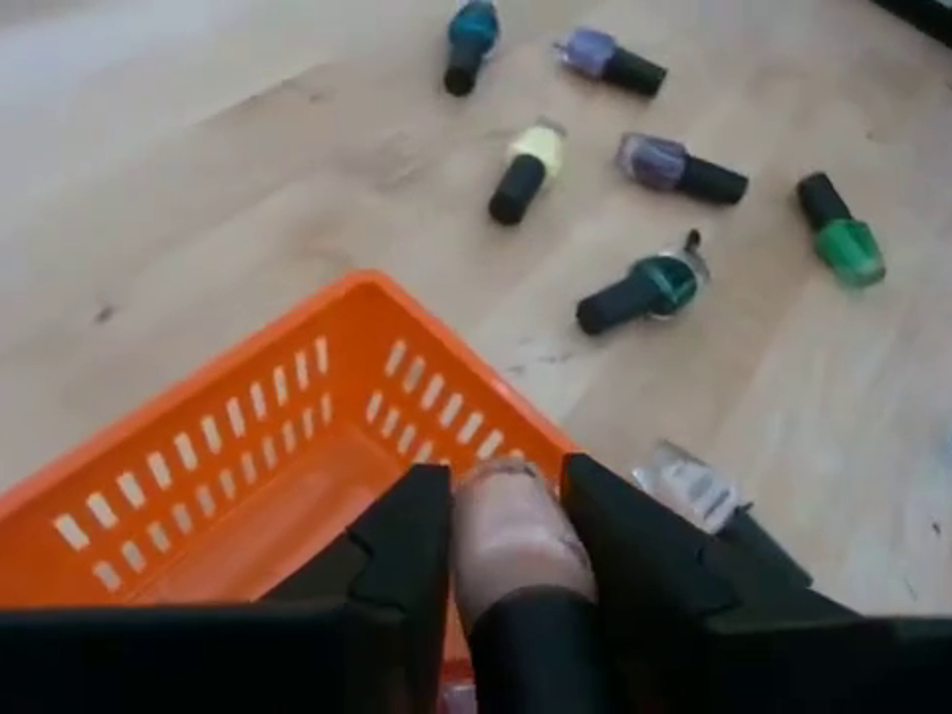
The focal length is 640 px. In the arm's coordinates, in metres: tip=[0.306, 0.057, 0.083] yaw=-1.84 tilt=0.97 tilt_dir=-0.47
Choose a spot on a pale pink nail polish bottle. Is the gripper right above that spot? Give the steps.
Pale pink nail polish bottle: pixel (504, 534)
Spot straight below the gripper: (504, 475)
Gap right in the image ≈ -0.007 m
Gap up in the image ≈ -0.017 m
Image right, in the arm's axes = (cos(yaw), sin(yaw)) = (cos(-1.84), sin(-1.84)) = (-0.266, -0.964)
Image up, in the arm's axes = (-sin(yaw), cos(yaw)) = (0.964, -0.266)
Move = gap right × image right + gap up × image up = -0.007 × (-0.266, -0.964) + (-0.017) × (0.964, -0.266) = (-0.015, 0.011) m
Target = tip + move = (0.306, 0.057) + (-0.015, 0.011) = (0.291, 0.068) m
Length of the move = √((-0.015)² + 0.011²) = 0.019 m
Lined up (within 0.02 m)? 0.019 < 0.02, so yes
